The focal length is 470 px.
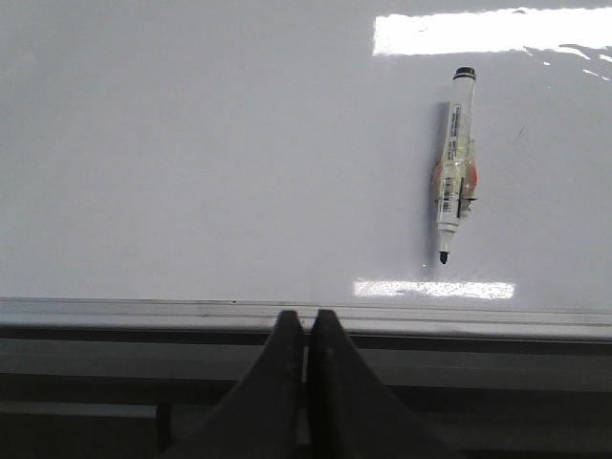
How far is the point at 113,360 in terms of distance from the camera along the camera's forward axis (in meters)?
0.33

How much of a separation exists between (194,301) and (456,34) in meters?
0.28

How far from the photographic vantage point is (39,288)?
33.0 centimetres

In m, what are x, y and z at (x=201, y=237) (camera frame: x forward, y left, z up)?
(0.337, 0.075, -0.019)

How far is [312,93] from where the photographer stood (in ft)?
1.19

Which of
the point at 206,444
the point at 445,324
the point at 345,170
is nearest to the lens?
the point at 206,444

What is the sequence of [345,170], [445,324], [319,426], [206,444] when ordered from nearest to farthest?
[206,444] → [319,426] → [445,324] → [345,170]

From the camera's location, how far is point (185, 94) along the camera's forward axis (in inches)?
14.44

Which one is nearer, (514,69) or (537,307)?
(537,307)

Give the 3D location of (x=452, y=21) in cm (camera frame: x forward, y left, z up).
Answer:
(37.6, -11.5, 14.9)

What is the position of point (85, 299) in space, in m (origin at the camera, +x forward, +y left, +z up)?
(0.327, 0.152, -0.061)

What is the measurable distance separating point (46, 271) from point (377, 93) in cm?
27.2

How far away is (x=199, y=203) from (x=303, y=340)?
260mm

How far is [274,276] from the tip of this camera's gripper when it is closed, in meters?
0.21

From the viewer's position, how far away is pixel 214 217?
0.34m

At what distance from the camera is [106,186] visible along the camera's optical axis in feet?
1.14

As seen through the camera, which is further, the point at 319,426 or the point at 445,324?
the point at 445,324

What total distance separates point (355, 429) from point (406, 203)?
11.11 inches

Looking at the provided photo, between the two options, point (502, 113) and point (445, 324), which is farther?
point (502, 113)

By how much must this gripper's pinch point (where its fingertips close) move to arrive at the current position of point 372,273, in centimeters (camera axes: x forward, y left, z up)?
(21.3, -4.6, -1.1)

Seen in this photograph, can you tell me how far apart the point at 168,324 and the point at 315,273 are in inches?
4.10

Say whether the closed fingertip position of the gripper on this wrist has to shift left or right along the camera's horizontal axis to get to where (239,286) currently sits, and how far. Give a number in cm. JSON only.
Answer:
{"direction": "left", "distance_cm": 4.6}

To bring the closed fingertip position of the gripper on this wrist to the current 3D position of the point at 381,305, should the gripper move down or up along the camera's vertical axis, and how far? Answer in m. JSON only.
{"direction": "down", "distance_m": 0.032}

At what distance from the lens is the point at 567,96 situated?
357 mm

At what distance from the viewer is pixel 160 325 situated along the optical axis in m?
0.32

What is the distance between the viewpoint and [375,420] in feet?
0.23
